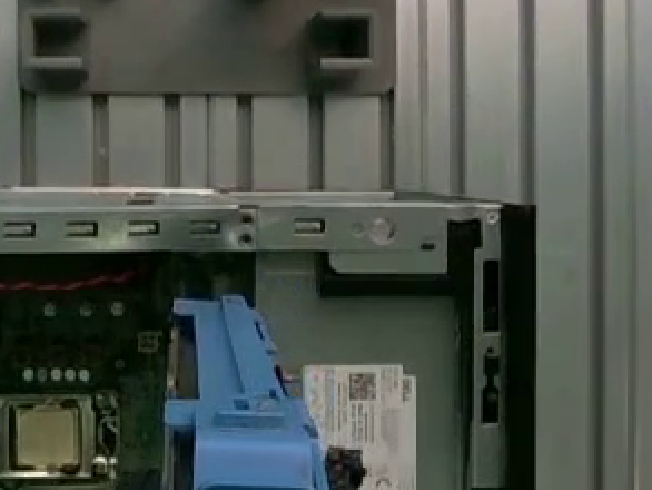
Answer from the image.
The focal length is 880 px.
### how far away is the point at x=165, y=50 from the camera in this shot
About 46.3 cm.

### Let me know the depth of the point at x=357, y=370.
Maybe 34.3 cm.

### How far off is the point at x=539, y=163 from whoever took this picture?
Around 51.5 cm.

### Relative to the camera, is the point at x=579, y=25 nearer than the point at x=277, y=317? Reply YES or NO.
NO

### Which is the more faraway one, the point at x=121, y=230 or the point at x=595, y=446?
The point at x=595, y=446, I'd say.

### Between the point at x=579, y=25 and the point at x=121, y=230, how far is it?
Looks like 31.9 cm.

